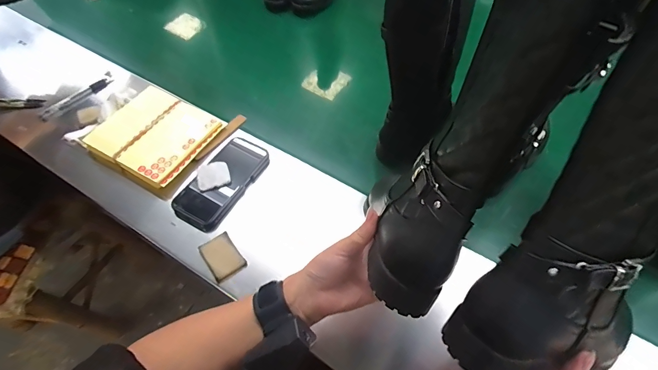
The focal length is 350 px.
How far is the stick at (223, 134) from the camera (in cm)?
63.2
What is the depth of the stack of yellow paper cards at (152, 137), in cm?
61.8
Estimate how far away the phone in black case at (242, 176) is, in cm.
57.3
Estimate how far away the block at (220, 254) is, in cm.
50.9
